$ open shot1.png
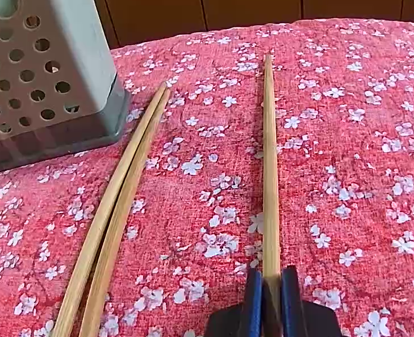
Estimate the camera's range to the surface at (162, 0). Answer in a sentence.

I'd say 126 centimetres.

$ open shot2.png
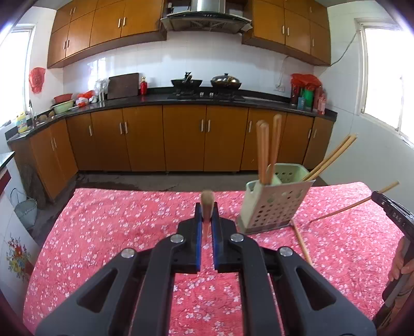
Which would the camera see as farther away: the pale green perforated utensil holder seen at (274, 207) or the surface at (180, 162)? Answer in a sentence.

My answer is the surface at (180, 162).

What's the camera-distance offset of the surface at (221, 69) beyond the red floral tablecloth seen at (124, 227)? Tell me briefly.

130 centimetres behind.

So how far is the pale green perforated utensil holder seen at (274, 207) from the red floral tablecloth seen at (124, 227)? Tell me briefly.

Close to 32 centimetres.

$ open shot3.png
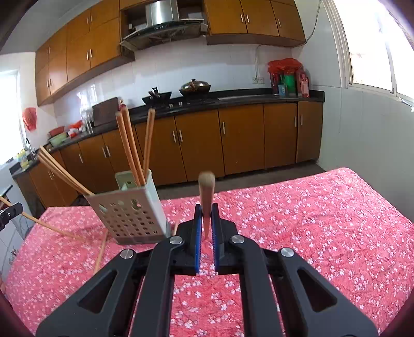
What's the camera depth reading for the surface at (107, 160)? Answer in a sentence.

It's roughly 143 centimetres from the lens.

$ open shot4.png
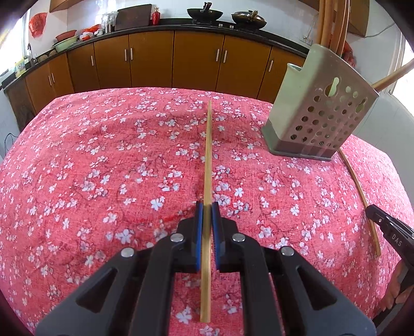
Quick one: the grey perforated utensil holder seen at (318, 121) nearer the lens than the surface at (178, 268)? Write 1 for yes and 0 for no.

0

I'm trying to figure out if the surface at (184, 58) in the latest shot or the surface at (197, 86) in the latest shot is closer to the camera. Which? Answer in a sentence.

The surface at (184, 58) in the latest shot is nearer.

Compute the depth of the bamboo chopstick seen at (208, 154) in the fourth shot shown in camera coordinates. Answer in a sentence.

The camera is 16 centimetres from the bamboo chopstick seen at (208, 154) in the fourth shot shown.

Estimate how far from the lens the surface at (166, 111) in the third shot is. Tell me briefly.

About 134 centimetres from the camera.

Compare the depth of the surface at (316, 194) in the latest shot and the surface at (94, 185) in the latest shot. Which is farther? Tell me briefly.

Probably the surface at (316, 194) in the latest shot.

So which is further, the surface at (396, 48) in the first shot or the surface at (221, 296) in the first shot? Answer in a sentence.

The surface at (396, 48) in the first shot is deeper.

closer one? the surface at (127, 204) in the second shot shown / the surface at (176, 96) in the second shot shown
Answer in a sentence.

That's the surface at (127, 204) in the second shot shown.

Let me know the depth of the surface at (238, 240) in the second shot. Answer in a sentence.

That's 8 centimetres.

